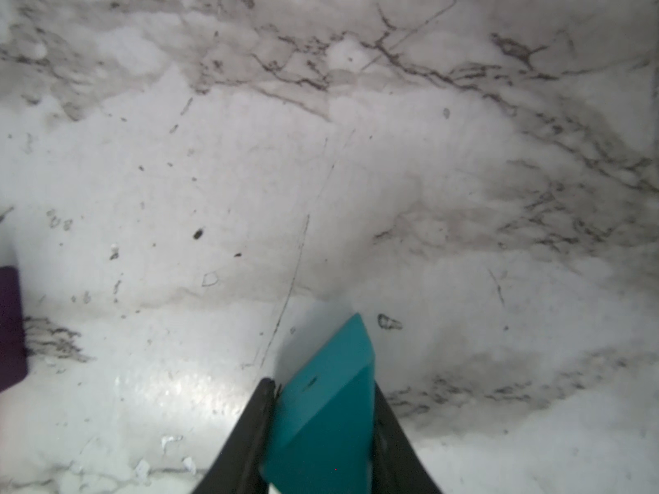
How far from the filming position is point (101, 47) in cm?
9.0

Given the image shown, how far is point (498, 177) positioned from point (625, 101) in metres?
0.04

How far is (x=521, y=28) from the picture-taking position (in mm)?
89

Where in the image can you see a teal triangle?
[328,384]

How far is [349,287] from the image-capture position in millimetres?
96

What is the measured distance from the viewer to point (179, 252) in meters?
0.10

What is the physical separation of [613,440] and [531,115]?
0.351 feet

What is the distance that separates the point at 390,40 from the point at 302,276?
0.255 ft

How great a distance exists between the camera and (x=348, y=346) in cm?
8.6

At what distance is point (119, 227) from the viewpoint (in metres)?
0.10

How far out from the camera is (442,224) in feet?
0.31

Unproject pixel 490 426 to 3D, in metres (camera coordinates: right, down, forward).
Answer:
(0.056, 0.058, 0.100)

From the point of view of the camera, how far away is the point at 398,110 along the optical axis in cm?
9.1

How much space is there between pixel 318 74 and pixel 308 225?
47 millimetres

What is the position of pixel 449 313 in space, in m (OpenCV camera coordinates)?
(0.041, 0.021, 0.097)
